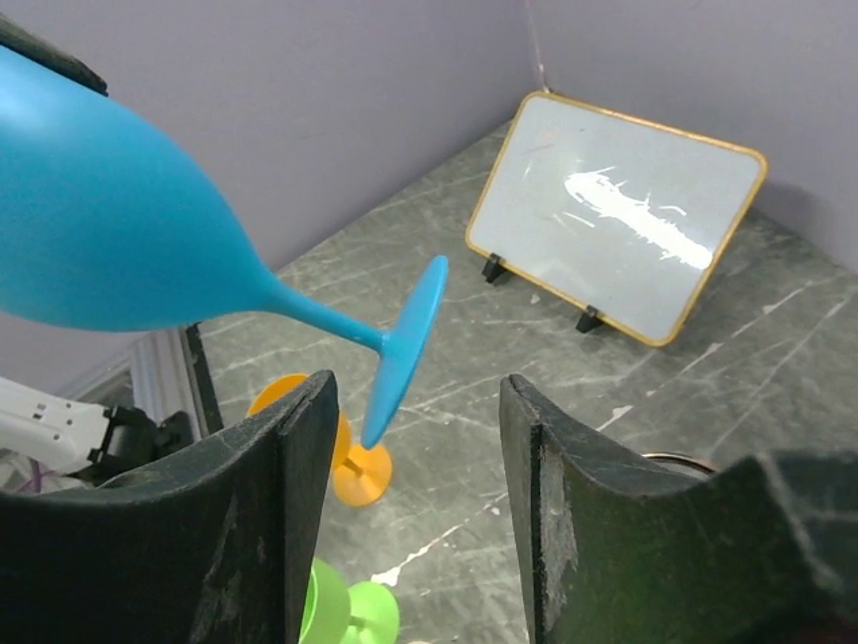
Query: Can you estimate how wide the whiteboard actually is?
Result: 21.0 centimeters
